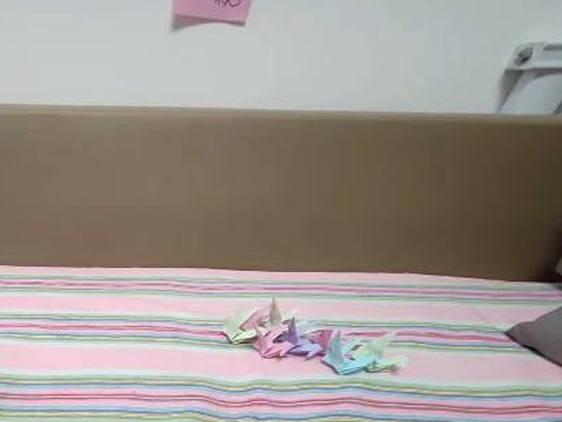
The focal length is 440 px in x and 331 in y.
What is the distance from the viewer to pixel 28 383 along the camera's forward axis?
40.0 cm

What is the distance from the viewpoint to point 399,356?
1.946 feet

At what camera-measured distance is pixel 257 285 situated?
2.718 ft

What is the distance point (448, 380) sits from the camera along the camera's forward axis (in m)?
0.605

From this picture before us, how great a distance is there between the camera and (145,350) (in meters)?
0.528

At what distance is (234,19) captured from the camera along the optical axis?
3.105ft

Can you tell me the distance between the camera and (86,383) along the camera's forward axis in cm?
42.7
